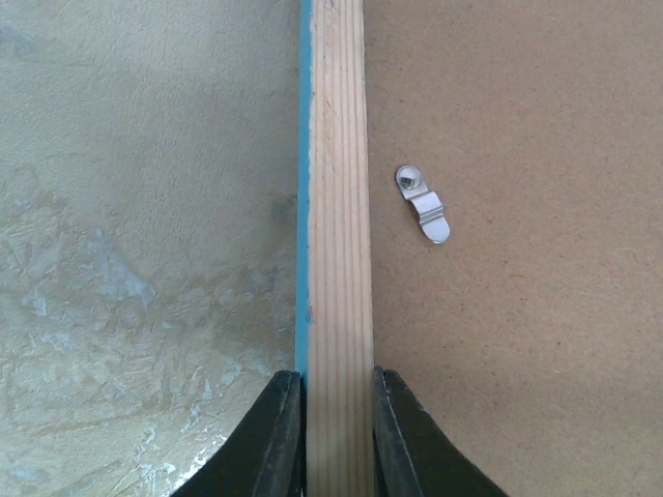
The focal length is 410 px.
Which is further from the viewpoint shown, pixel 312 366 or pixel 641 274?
pixel 641 274

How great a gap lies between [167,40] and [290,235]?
0.307ft

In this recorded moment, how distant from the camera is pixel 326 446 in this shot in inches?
3.20

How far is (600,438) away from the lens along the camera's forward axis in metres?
0.182

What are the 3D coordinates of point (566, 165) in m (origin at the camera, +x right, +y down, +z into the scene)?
(0.108, -0.039, 0.185)

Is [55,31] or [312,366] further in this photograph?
[55,31]

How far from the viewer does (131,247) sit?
0.512 ft

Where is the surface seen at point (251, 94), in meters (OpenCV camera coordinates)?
(-0.034, -0.065, 0.168)

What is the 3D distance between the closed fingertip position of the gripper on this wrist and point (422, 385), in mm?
84

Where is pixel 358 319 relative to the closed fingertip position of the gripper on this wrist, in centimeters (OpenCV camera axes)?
(0.5, -1.7, 0.2)

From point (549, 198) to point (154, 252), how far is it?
0.564 ft

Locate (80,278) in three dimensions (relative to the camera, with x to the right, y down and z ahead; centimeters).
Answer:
(-9.6, 1.1, 15.2)

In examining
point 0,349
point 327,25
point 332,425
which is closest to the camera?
point 332,425

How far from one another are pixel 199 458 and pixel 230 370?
35 mm

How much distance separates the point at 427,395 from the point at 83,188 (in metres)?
0.160

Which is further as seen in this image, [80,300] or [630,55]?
[630,55]

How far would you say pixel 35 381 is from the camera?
148 millimetres

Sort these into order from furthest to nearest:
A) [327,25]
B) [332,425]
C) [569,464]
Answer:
[569,464]
[327,25]
[332,425]

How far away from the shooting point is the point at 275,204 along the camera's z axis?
167 millimetres

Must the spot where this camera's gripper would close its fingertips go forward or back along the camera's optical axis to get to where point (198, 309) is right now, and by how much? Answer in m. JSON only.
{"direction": "forward", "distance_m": 0.064}

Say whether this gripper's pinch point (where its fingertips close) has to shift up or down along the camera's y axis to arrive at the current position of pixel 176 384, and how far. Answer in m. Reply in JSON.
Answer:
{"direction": "down", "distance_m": 0.019}

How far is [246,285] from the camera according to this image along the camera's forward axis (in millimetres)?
163

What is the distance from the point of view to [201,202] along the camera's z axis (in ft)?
0.531

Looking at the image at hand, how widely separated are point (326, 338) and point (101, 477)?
12.1 cm

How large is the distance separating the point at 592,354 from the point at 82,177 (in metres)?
0.229

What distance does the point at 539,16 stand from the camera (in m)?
0.188

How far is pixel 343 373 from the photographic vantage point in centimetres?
9.0
